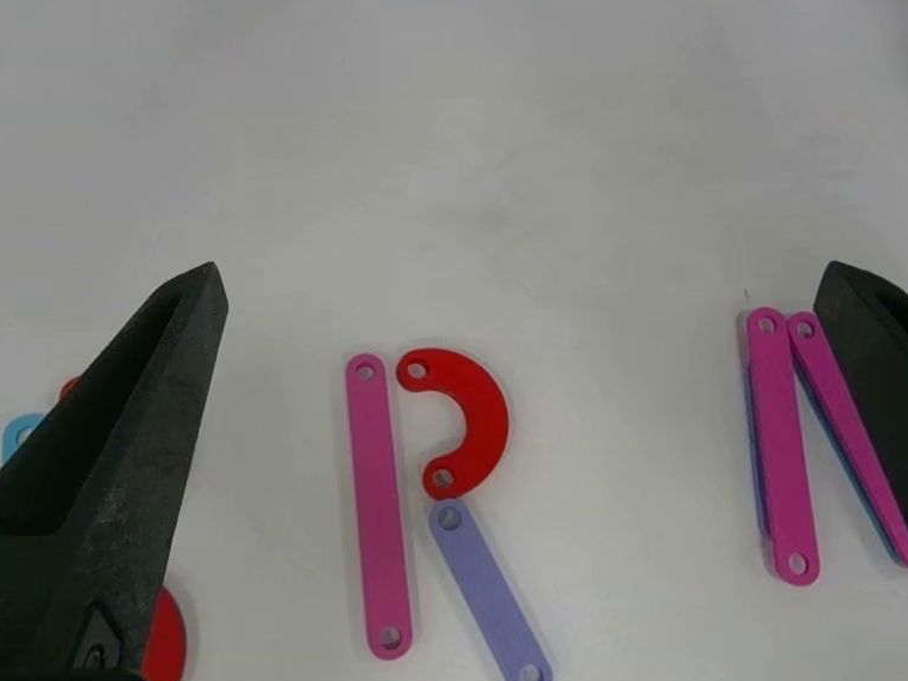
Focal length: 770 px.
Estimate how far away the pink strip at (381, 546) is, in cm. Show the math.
Actual size ≈ 12.9 cm
Edges: (366, 354), (391, 658)
Apparent size = √((391 − 366)² + (658 − 354)²) = 305 px
Distance from the camera = focal length × actual size ÷ apparent size = 770 × 12.9 ÷ 305 = 32.6 cm
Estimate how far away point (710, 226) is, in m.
0.411
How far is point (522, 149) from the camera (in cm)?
41.7
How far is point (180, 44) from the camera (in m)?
0.419
